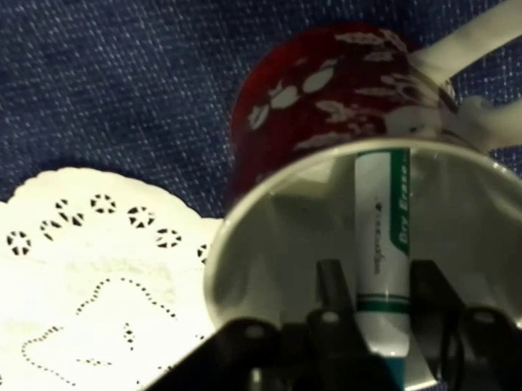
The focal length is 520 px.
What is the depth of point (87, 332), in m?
0.28
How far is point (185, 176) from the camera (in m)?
0.22
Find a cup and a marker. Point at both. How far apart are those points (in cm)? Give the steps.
Cup: at (311, 86), depth ≈ 14.5 cm
Marker: at (379, 230), depth ≈ 16.0 cm
Difference in the image plane ≈ 4.5 cm
Depth difference = 16.0 − 14.5 = 1.5 cm
Total distance = √(difference in the image plane² + depth difference²) = √(4.5² + 1.5²) = 4.7 cm
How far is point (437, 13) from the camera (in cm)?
18.1
